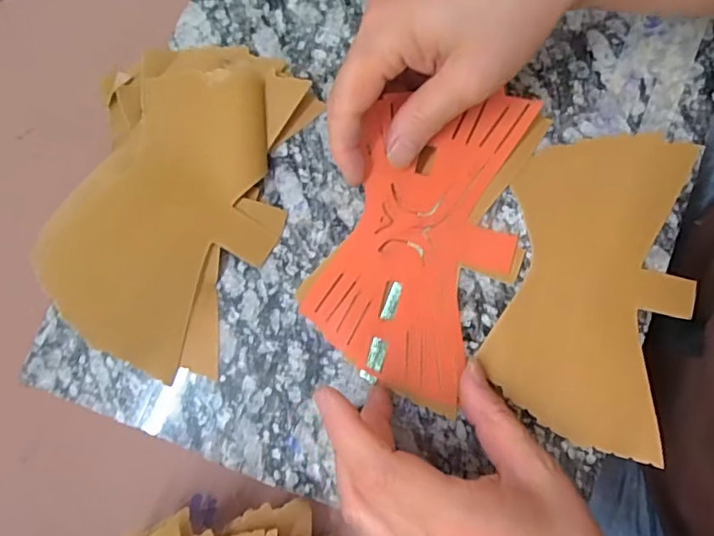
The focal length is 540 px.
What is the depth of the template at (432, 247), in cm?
28.0
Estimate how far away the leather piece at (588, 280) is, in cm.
28.0
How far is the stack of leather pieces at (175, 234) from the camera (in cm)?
28.0
